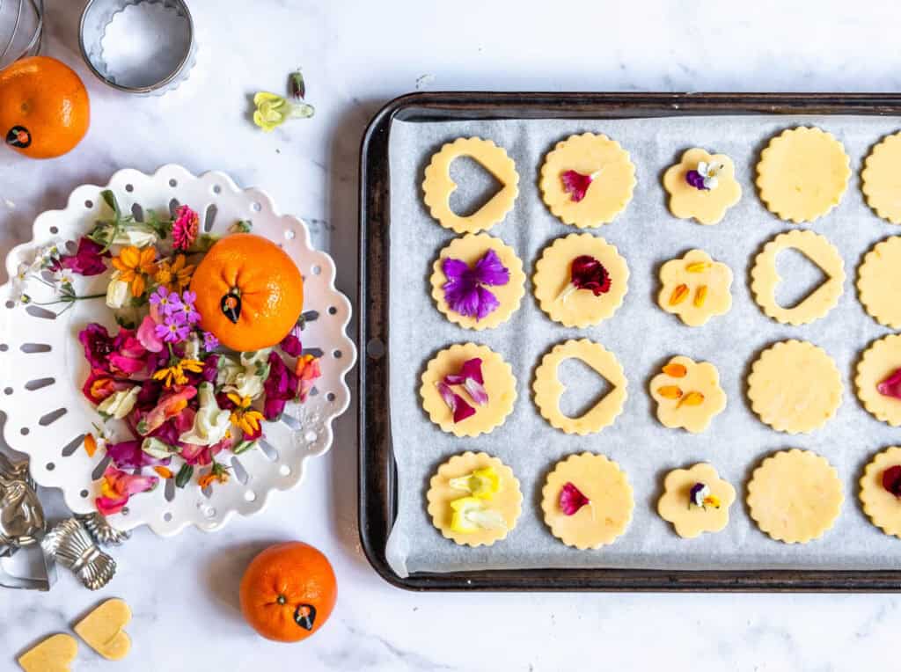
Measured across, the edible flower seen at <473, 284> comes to 41 mm.
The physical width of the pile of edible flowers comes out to 135 mm.
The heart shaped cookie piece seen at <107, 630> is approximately 33 mm in width.
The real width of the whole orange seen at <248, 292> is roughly 61 mm.
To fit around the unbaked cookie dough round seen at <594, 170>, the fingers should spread 58 mm.
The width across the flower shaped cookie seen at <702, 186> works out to 46 mm.
